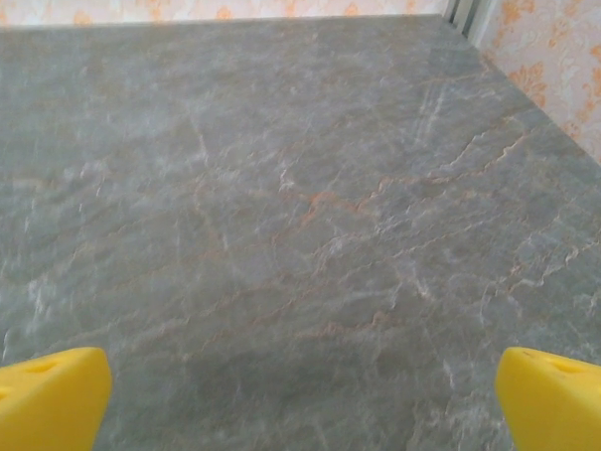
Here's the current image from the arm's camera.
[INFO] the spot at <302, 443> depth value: 15.0 cm
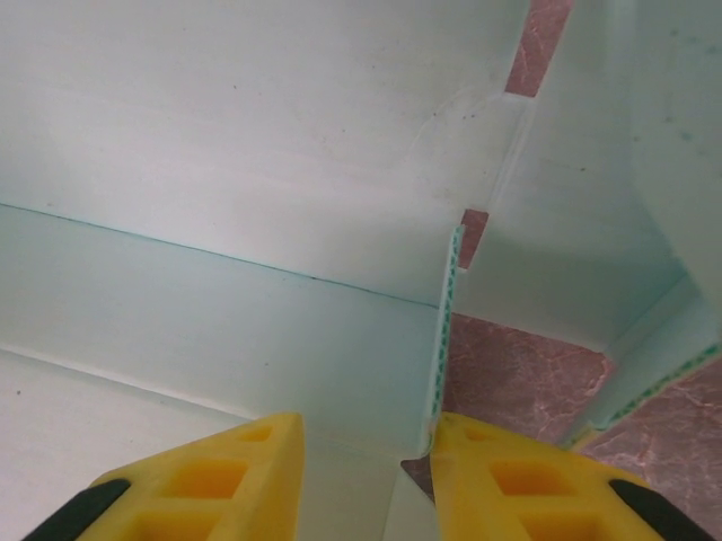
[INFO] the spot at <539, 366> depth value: 14.5 cm
